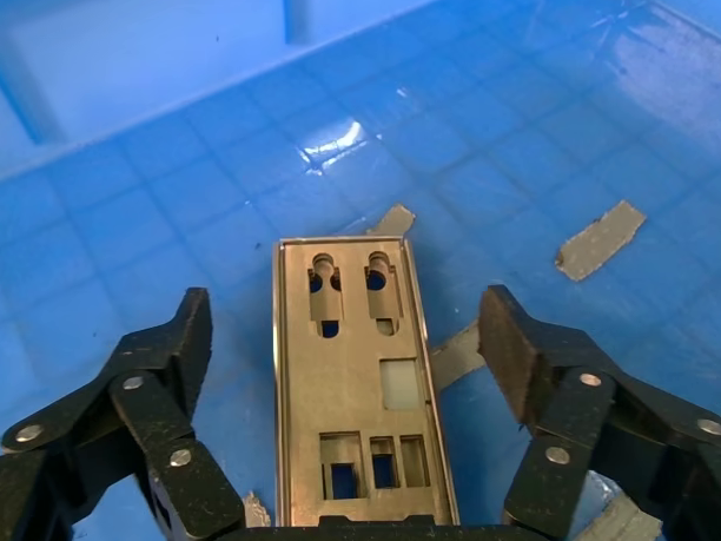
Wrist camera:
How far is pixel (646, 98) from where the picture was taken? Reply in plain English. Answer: 0.287 m, roughly.
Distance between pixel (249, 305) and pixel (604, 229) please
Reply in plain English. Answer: Straight line: 0.159 m.
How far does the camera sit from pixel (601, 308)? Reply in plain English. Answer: Its depth is about 0.215 m.
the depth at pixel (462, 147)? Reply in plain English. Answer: It's about 0.257 m away.
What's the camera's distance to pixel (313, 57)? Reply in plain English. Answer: Its depth is about 0.284 m.
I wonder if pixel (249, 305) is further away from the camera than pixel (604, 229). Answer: no
